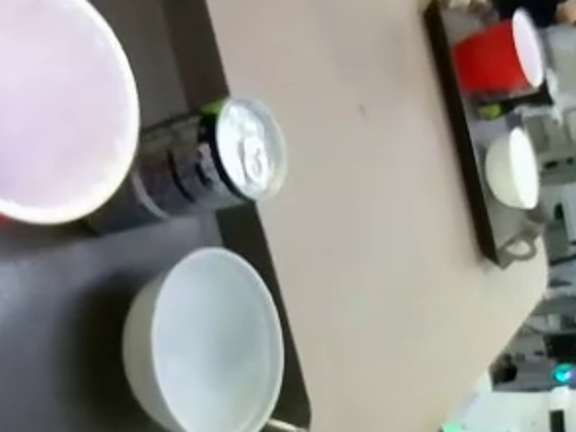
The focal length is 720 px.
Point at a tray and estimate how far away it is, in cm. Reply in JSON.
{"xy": [0, 316], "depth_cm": 34.3}
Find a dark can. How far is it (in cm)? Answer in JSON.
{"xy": [210, 158], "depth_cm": 32.0}
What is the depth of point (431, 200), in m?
0.825
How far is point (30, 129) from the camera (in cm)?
29.3
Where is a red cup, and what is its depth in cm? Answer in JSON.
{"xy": [500, 58], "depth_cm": 91.0}
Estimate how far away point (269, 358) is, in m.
0.450
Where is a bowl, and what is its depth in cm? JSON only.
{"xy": [202, 344], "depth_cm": 43.4}
